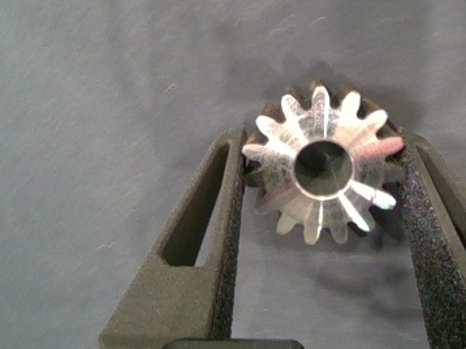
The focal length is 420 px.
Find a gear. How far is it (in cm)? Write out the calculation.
Location: (323, 169)
Opposite edges: (309, 244), (329, 95)
Span in pixels = sqrt((329 - 309)^2 + (244 - 95)^2) = 150 px
Real span: about 4.1 cm
Distance = focal length * real span / span in pixels = 420 * 4.1 / 150 = 11.5 cm
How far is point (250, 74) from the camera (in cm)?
12.8
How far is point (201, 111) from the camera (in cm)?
13.2
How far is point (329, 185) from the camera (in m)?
0.118
